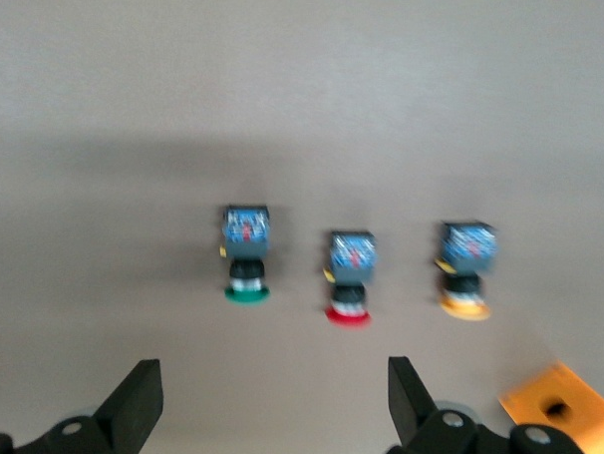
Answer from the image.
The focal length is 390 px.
**Question:** Camera-to-point at [155, 257] range? Give it in millimeters. Digits only.
**Answer:** 324

**Question:** Does the camera see the point at [107, 375] from a shorter distance than the point at [279, 19]?
**Answer:** no

**Question:** What depth would a depth sensor at the camera report for the point at [143, 153]? Give it in millimeters. Digits only.
**Answer:** 301

